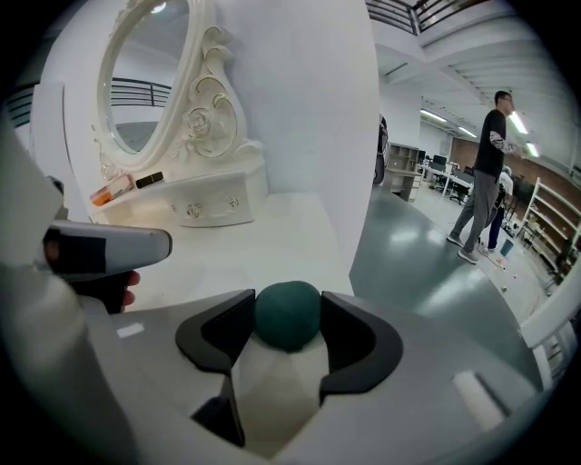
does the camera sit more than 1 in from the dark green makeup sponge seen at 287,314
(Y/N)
Y
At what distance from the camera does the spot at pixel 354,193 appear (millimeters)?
I'd estimate 355 mm.
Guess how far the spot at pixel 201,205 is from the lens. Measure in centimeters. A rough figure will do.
That's 20 cm.
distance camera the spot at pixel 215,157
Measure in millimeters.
It's 263 mm away.
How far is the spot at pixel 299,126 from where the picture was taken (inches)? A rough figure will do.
It's about 10 in away.
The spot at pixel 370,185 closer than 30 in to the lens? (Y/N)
Y
